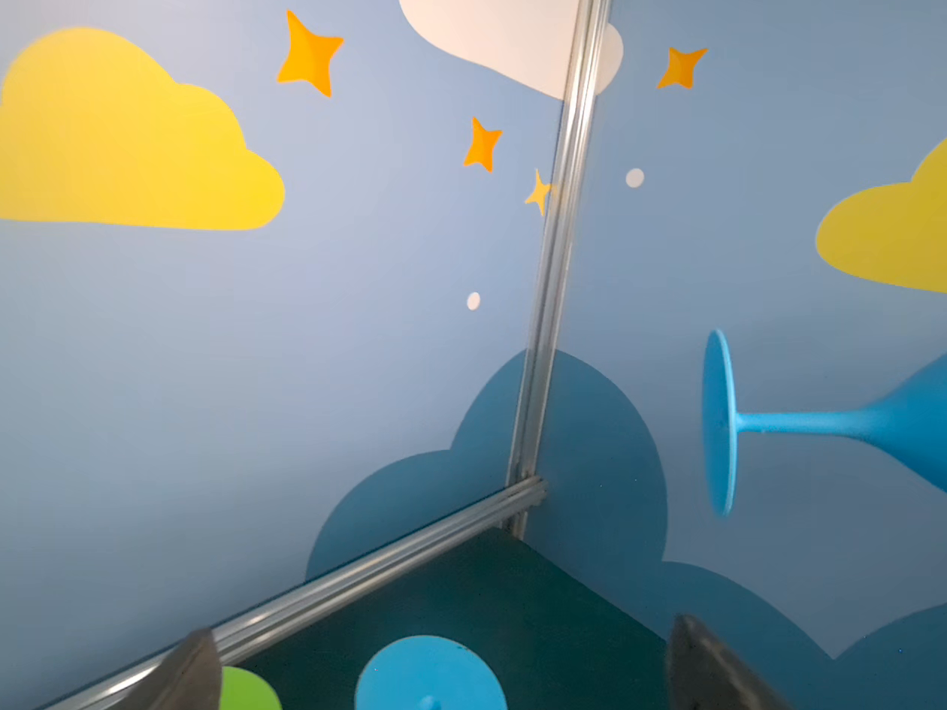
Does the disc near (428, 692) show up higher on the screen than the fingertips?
No.
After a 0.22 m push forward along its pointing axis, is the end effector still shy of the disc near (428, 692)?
No.
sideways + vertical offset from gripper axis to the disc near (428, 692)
Left 0.004 m, then down 0.171 m.
